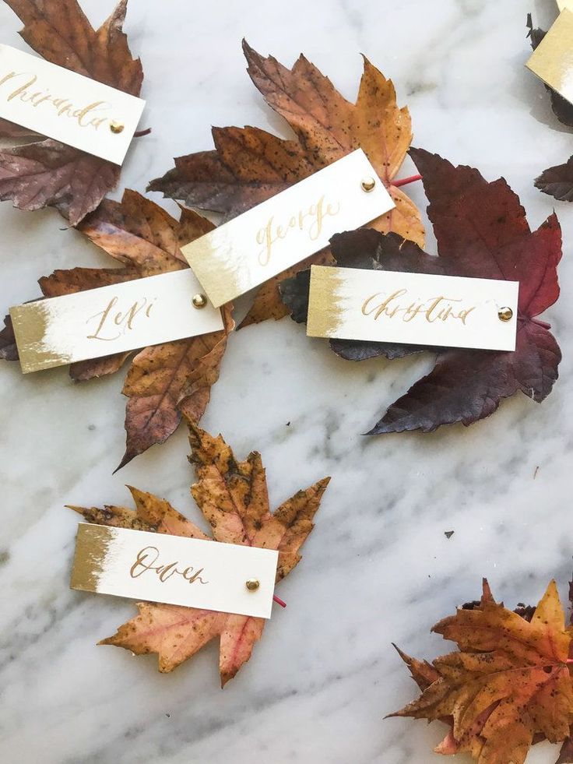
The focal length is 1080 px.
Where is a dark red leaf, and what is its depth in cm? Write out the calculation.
Position in the image: (472, 254)
Edge pixels: (458, 420), (463, 167)
Size in the image = √((463 − 458)² + (420 − 167)²) = 253 px
Real size ≈ 9.3 cm
Distance from the camera = focal length × real size / size in the image = 1080 × 9.3 / 253 = 39.7 cm
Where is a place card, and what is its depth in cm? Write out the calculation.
Position in the image: (287, 228)
Edge pixels: (198, 278), (376, 177)
Size in the image = √((376 − 198)² + (278 − 177)²) = 205 px
Real size ≈ 7.6 cm
Distance from the camera = focal length × real size / size in the image = 1080 × 7.6 / 205 = 40.0 cm
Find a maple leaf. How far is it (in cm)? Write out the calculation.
Position in the image: (300, 157)
Edge pixels: (188, 204), (405, 108)
Size in the image = √((405 − 188)² + (204 − 108)²) = 237 px
Real size ≈ 8.8 cm
Distance from the camera = focal length × real size / size in the image = 1080 × 8.8 / 237 = 40.1 cm
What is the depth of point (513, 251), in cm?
39.7
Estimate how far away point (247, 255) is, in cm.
40.0
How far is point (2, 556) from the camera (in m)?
0.408
